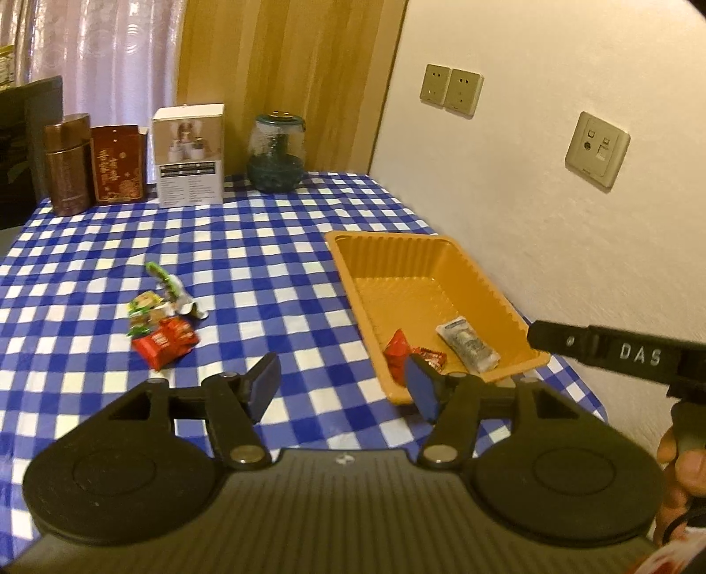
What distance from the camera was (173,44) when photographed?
40.01 inches

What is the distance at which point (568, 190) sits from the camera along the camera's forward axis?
0.383 m

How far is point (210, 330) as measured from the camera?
364 mm

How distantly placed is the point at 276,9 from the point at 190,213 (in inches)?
18.66

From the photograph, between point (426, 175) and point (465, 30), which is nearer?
point (465, 30)

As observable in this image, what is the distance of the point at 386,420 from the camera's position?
0.308 metres

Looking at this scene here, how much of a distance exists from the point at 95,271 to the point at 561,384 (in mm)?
697

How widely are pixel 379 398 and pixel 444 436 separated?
27.8 centimetres

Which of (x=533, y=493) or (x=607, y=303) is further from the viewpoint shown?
(x=607, y=303)

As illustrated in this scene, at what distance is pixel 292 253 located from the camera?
1.704 feet

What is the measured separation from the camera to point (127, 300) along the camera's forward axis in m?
0.370

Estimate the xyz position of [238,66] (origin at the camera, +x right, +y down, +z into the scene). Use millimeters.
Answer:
(-222, -454, 572)

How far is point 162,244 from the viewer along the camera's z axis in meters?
0.478

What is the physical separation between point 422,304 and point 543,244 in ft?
0.711

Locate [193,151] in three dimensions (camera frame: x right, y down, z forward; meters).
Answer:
(-0.272, -0.233, 0.529)

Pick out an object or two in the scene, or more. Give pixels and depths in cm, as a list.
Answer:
- orange plastic tray [490, 289]: 41.4 cm
- blue-checked tablecloth [247, 264]: 47.7 cm

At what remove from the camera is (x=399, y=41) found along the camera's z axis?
2.173ft

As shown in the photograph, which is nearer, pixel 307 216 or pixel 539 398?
pixel 539 398
